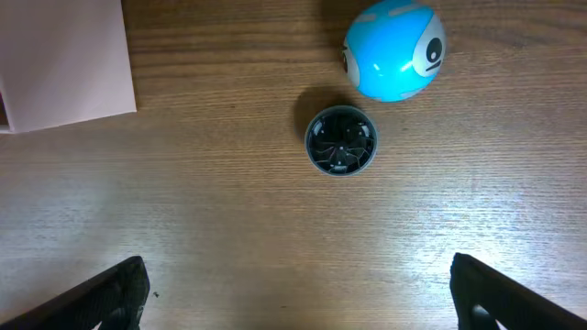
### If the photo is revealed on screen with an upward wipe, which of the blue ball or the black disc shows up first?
the black disc

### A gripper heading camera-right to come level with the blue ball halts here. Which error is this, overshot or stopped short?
stopped short

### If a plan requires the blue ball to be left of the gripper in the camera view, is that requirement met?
no

